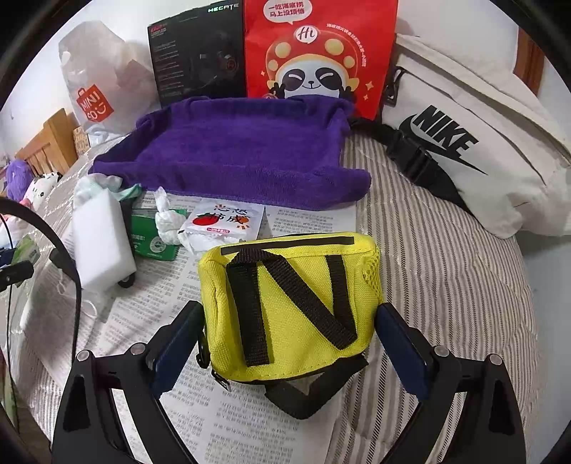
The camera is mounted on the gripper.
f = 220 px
The small tomato-print packet seen at (223, 221) or the purple towel seen at (236, 150), farther from camera?
1: the purple towel
2: the small tomato-print packet
1: the purple towel

How far is the surface at (400, 82) from where the picture was taken?
1: 22.8 centimetres
2: 49.7 centimetres
1: 22.8 centimetres

camera to the white Nike bag seen at (464, 139) distance pls
1: 10.4 centimetres
2: 17.8 centimetres
2: 17.8 centimetres

Of the green packet seen at (150, 239) and the surface at (163, 160), which lies nearer to the camera?
1: the surface at (163, 160)
2: the green packet seen at (150, 239)
2: the green packet seen at (150, 239)

is the striped bedspread seen at (446, 268) behind the red panda bag seen at (318, 54) depth-wise
1: No
2: Yes
1: No

the camera and the surface at (193, 318) less than 20 centimetres apart?
1: No
2: Yes
2: Yes

